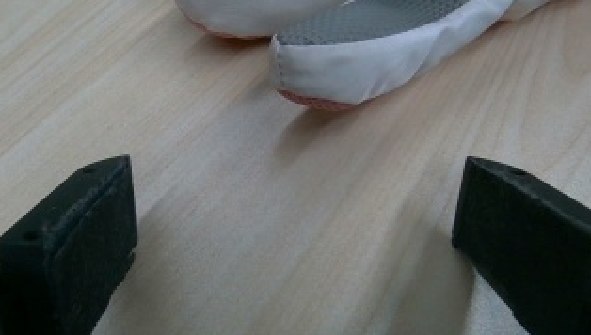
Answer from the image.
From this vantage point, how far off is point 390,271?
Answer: Around 10.2 centimeters.
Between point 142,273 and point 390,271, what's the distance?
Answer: It comes to 6.0 centimeters.
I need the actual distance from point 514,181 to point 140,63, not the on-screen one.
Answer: It's about 10.6 centimeters.
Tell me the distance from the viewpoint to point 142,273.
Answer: About 9.6 centimeters.
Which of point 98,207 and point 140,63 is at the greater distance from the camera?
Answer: I'd go with point 140,63.
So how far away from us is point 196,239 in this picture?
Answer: 10.1 centimeters.
